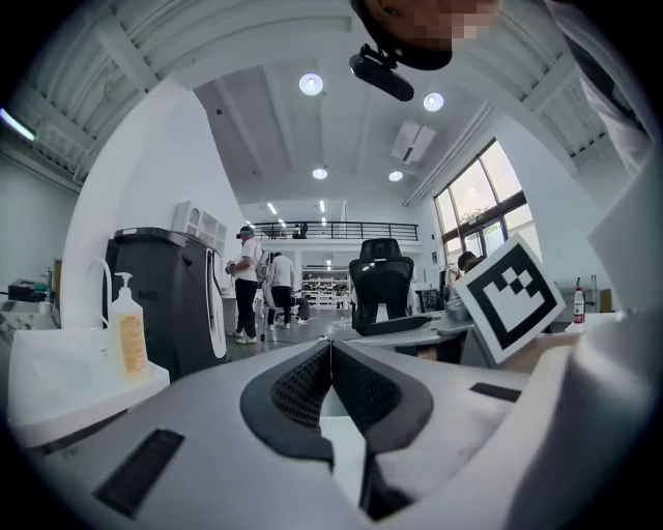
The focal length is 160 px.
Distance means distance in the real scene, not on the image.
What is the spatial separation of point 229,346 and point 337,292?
461.4cm

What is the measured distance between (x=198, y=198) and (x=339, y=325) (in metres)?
3.519

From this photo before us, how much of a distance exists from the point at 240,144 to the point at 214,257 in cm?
571.7

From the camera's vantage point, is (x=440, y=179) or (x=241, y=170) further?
(x=241, y=170)

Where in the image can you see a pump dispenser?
[128,331]

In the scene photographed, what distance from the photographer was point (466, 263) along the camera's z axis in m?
1.309

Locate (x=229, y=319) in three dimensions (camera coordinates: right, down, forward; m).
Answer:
(-1.763, 0.954, 2.379)

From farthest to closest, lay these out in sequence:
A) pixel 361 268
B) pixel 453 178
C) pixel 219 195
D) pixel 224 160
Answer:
pixel 224 160 > pixel 453 178 > pixel 219 195 > pixel 361 268

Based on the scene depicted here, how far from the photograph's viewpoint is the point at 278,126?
12.910 feet

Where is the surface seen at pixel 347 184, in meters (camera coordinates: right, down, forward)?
(0.706, -3.334, 6.060)

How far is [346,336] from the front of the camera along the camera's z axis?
94.27 inches

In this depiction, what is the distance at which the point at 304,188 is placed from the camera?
5.993 metres

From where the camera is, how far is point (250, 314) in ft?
6.584

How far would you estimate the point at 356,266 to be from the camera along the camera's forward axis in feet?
4.321

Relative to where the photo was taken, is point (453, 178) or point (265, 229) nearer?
point (453, 178)

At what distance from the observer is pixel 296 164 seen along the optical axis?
551.5 centimetres

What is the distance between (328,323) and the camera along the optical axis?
3477 mm

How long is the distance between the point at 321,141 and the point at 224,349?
612.4 cm
